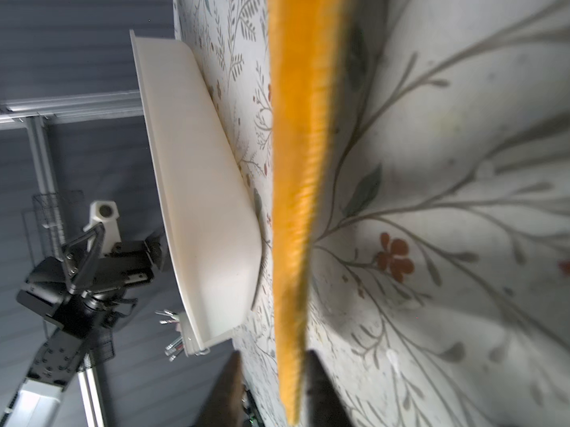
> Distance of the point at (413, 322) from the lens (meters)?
Around 0.087 m
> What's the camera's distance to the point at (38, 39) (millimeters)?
Around 492 mm
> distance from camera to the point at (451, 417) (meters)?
Around 0.080 m
